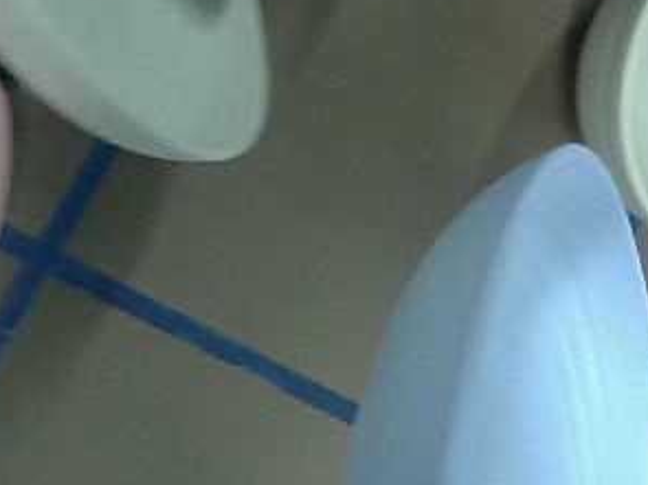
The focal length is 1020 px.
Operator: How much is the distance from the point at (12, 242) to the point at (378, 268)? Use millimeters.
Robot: 156
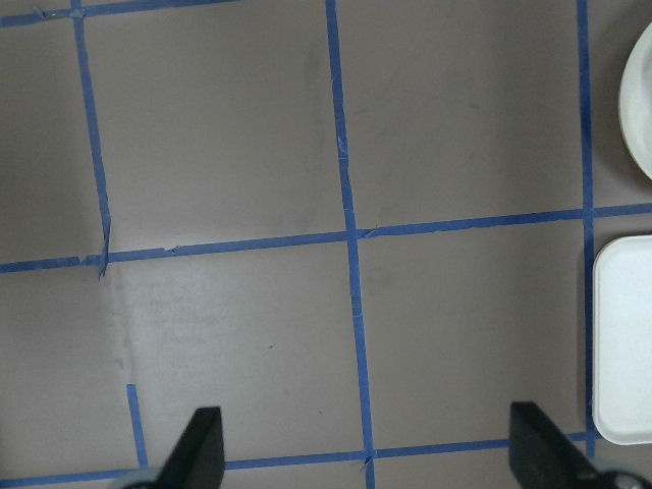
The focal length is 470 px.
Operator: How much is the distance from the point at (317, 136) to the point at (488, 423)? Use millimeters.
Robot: 354
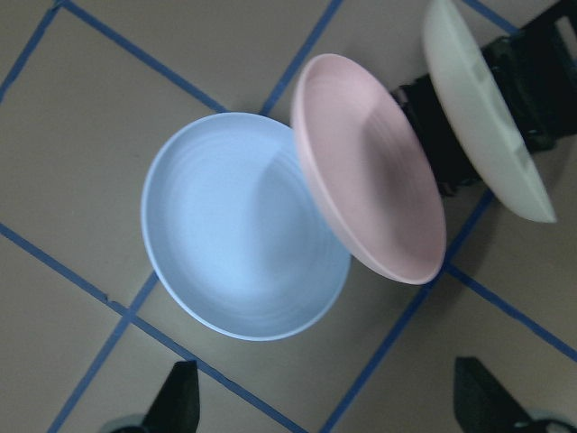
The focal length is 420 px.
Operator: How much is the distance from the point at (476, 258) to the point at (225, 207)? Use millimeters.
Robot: 259
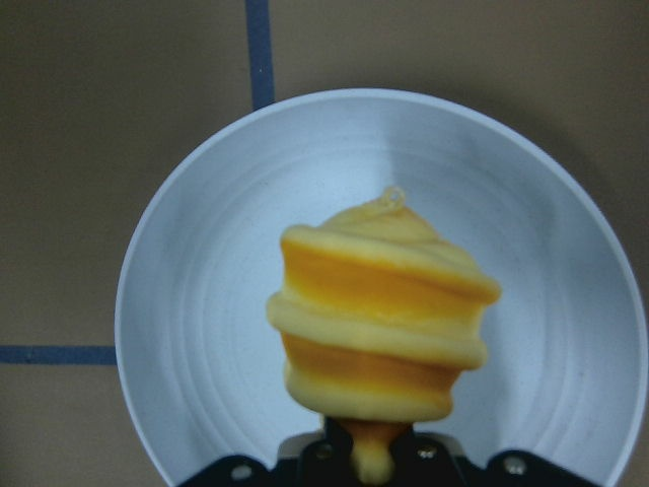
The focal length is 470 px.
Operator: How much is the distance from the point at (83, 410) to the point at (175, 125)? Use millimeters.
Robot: 155
